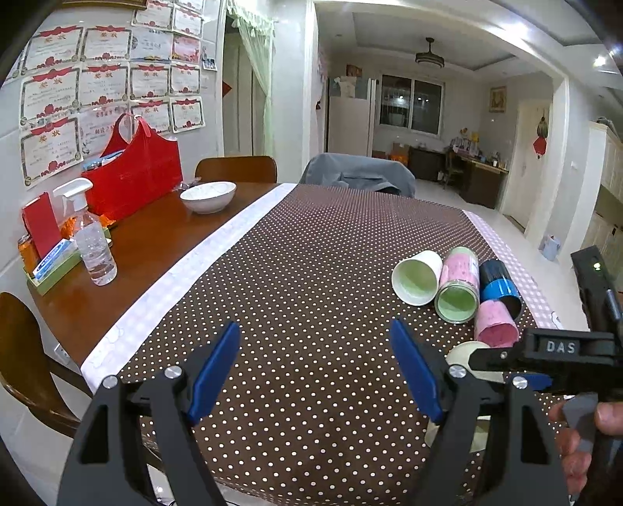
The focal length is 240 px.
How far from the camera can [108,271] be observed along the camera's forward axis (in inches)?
13.81

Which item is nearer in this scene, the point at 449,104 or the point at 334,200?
the point at 334,200

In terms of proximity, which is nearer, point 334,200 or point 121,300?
point 121,300

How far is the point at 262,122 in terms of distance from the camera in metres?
2.093

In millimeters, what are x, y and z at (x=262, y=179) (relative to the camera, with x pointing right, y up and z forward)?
(-223, 355, 992)

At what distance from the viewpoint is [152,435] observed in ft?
0.497

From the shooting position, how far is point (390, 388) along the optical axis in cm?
22.6

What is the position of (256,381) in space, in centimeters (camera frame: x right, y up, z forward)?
(-6.2, -13.0, 23.1)

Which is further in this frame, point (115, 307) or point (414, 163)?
point (414, 163)

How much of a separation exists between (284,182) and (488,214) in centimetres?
303.0

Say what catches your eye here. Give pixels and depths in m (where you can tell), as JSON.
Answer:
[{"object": "cup", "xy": [461, 350], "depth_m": 0.206}, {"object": "bowl", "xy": [208, 197]}]

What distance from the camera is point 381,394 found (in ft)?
0.723

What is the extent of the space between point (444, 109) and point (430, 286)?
209.22 inches

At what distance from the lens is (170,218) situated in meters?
0.603

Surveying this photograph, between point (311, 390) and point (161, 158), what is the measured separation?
0.935 meters

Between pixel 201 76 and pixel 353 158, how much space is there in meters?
1.070

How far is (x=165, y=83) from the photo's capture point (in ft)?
2.542

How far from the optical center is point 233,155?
2.215 m
